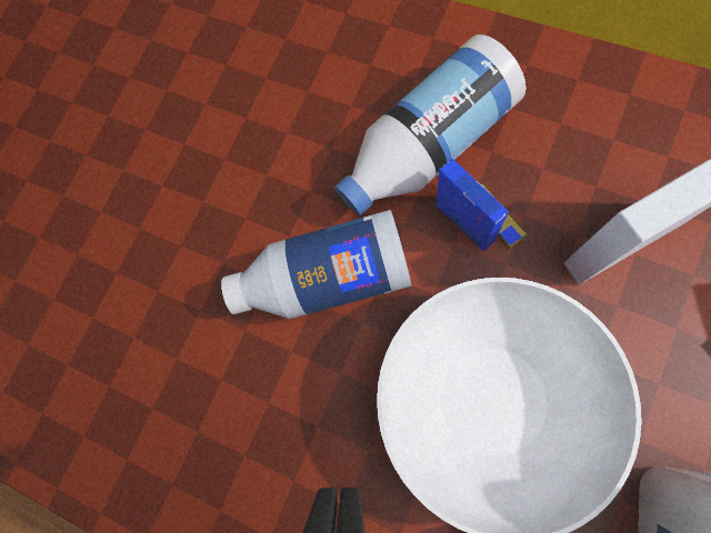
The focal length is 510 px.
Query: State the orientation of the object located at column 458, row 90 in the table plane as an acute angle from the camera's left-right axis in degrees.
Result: 42°
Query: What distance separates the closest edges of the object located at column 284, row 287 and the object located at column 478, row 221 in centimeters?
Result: 3.9 cm
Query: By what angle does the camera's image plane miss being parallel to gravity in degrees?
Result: 74°
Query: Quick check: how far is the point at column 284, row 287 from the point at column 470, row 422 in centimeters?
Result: 16.7 cm
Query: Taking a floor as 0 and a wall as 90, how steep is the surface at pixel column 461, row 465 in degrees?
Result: 35°
